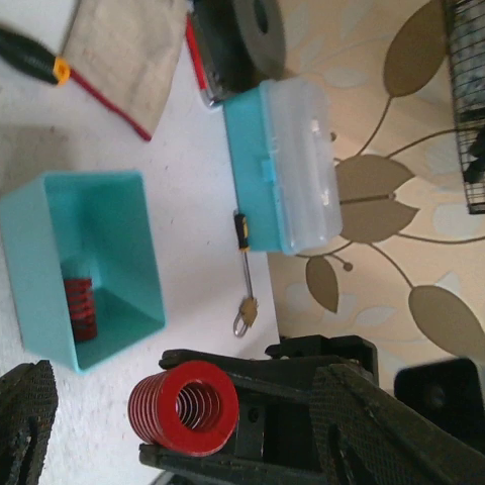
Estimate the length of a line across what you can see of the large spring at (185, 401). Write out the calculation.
Physical size ≈ 2.7 cm
Edges: (171, 449), (198, 361)
Size in pixels = sqrt((198 - 171)^2 + (449 - 361)^2) = 92 px
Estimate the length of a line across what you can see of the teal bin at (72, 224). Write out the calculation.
Physical size ≈ 11.9 cm
Edges: (10, 281), (154, 257)
Size in pixels = sqrt((154 - 10)^2 + (281 - 257)^2) = 146 px
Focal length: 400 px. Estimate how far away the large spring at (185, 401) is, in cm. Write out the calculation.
Distance = focal length * physical size / size in pixels = 400 * 2.7 / 92 = 11.7 cm
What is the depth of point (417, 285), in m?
0.626
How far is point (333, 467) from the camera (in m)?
0.086
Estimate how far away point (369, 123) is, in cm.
62.8
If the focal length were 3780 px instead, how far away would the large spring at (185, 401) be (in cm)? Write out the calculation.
Distance = focal length * physical size / size in pixels = 3780 * 2.7 / 92 = 110.9 cm
